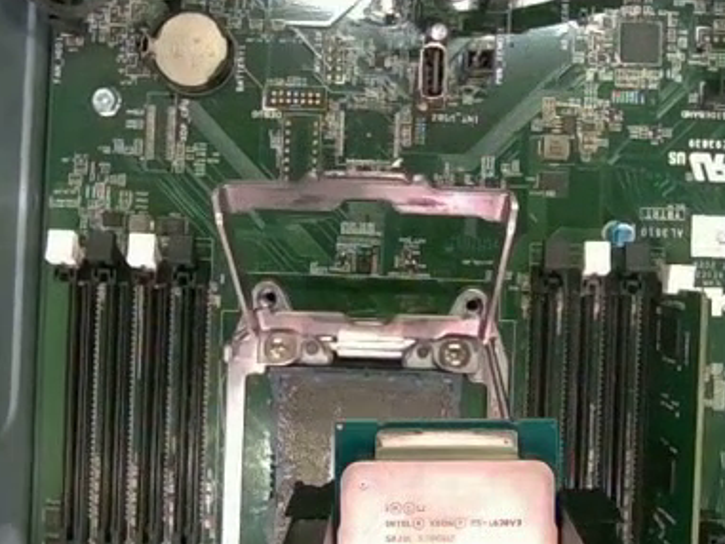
| estimated depth of the surface at (684, 113) | 0.20 m |
| the green board at pixel (657, 105) camera depth | 0.20 m |
| line length the green board at pixel (657, 105) to the surface at (665, 253) | 0.04 m |
| the surface at (474, 489) distance to camera | 0.15 m |
| the surface at (273, 394) range from camera | 0.21 m |
| camera depth of the surface at (80, 415) | 0.21 m |
| the surface at (627, 470) camera distance | 0.21 m |
| the surface at (25, 217) to the surface at (273, 394) dist | 0.08 m |
